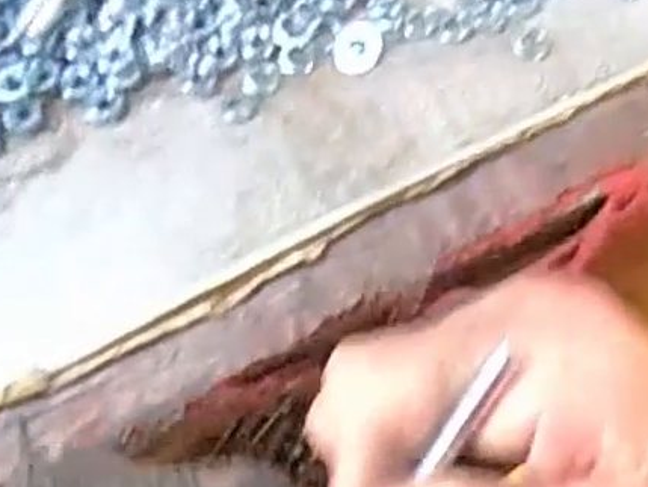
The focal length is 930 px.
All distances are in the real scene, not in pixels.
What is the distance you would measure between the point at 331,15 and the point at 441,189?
0.274ft

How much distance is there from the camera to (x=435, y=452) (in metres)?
0.18

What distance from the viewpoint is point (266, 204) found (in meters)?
0.35

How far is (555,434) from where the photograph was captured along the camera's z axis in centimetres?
17.4

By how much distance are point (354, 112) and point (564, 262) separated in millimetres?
100

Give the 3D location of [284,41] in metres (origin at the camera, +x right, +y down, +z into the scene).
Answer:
(-0.013, -0.078, 0.374)

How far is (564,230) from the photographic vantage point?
1.141 feet

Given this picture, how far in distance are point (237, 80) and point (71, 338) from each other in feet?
0.38

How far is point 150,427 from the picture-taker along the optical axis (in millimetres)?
339

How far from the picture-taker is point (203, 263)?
0.35m

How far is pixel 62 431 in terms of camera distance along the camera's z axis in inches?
13.42

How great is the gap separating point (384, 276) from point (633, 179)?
10.2cm

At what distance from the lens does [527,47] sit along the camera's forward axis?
0.36 m

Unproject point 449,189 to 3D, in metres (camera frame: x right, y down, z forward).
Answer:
(0.049, -0.020, 0.350)

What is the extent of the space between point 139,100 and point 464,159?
0.419 feet

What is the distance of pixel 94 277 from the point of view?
0.35 meters

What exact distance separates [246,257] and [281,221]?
0.73 inches

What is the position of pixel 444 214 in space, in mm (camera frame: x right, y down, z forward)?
(46, -11, 346)
